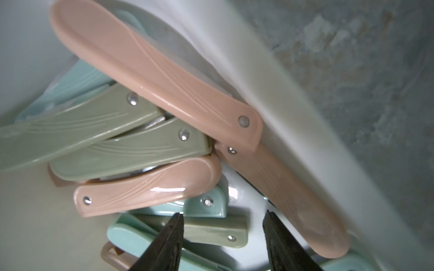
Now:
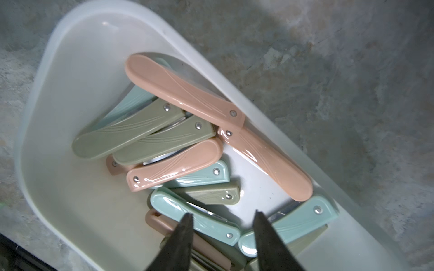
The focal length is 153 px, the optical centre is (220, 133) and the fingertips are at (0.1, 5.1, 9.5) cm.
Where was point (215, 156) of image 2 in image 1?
[208, 182]
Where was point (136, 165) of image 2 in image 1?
[89, 180]
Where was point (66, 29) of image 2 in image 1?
out of view
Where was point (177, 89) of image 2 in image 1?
[150, 71]
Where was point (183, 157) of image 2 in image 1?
[158, 179]
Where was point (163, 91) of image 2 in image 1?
[125, 72]
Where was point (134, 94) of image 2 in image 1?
[82, 70]
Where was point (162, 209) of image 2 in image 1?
[124, 246]
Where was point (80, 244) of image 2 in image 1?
out of view
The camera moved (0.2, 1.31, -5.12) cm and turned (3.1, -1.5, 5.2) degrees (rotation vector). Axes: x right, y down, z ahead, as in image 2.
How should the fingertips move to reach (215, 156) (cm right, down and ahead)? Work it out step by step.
Same point in image 1: (208, 182)
Lens distortion: small
Without the rotation = (208, 182) rotated by (-3.1, 1.5, -5.2) degrees = (217, 192)
Shift in y = 192 - 156 = 36 px
Pixels from centre = 192 - 133 = 59 px
Depth = (focal length * move down - pixels from centre * move ahead) / shift = (153 * 1.31 - 59 * (-5.12)) / 36 = (200.43 - (-302.08)) / 36 = 502.51 / 36 = 14.0 cm
Right of the camera ~ -0.4 cm
Down from the camera ~ 1.9 cm
From the fingertips = (right, down, depth) - fingertips = (-0.4, 1.9, 14.0) - (0.1, 5.1, 9.5) = (-0.5, -3.2, 4.5) cm
Is that point where the fingertips would close? no
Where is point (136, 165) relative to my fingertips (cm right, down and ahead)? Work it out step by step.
Same point in image 1: (89, 180)
Lens distortion: small
Without the rotation = (89, 180) rotated by (-3.1, 1.5, -5.2) degrees = (98, 200)
Shift in x = 98 - 136 = -38 px
Pixels from centre = 98 - 220 = -122 px
Depth = (focal length * move right - pixels from centre * move ahead) / shift = (153 * 0.2 - (-122) * (-5.12)) / (-38) = (30.6 - 624.64) / (-38) = -594.04 / (-38) = 15.6 cm
Right of the camera ~ -8.6 cm
Down from the camera ~ 3.1 cm
From the fingertips = (right, down, depth) - fingertips = (-8.6, 3.1, 15.6) - (0.1, 5.1, 9.5) = (-8.7, -2.0, 6.1) cm
Is that point where the fingertips would close? no
